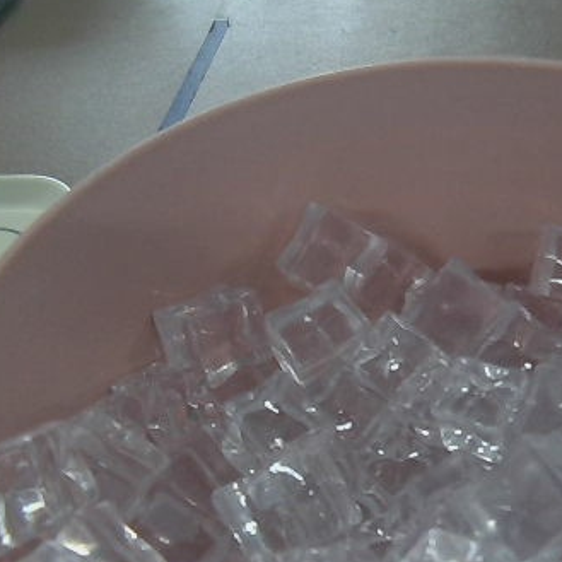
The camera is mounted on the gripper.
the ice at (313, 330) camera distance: 0.21 m
